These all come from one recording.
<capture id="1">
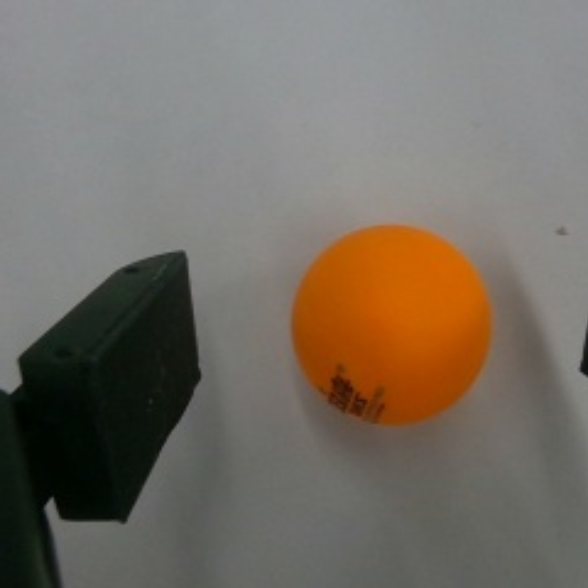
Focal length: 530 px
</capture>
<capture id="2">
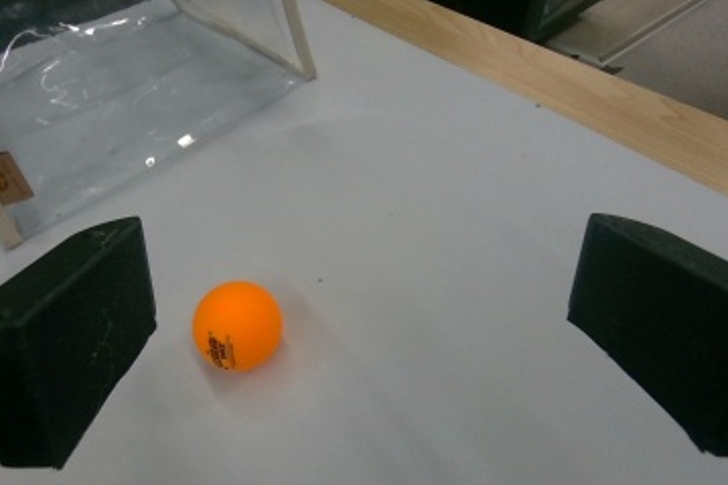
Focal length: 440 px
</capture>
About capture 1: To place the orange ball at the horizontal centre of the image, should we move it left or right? Left
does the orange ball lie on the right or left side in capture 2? Left
